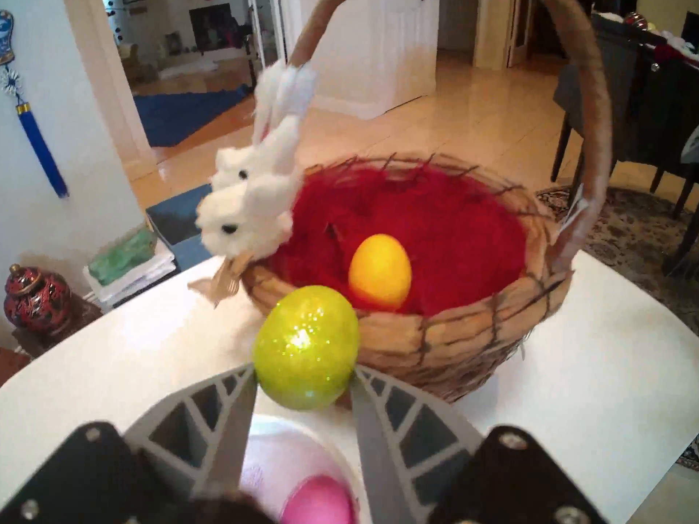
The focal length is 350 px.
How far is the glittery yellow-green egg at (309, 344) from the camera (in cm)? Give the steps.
Physical size ≈ 4.4 cm
Opposite edges: (283, 405), (333, 289)
Size in pixels = √((333 − 283)² + (405 − 289)²) = 126 px
Distance from the camera = focal length × physical size ÷ size in pixels = 350 × 4.4 ÷ 126 = 12.2 cm
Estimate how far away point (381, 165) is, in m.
0.32
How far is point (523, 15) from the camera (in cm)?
371.1
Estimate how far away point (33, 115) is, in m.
0.99
